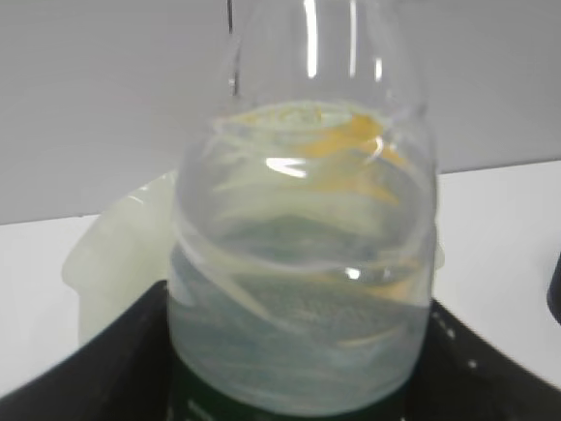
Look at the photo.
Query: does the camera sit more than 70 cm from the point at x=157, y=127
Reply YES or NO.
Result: NO
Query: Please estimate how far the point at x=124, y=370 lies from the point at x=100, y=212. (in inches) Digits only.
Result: 13.9
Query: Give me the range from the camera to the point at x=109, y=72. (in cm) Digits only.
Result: 35.0
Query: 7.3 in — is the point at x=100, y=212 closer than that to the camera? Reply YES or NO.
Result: NO
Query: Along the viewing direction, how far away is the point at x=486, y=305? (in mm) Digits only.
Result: 314
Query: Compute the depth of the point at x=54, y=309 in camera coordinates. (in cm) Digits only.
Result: 31.6
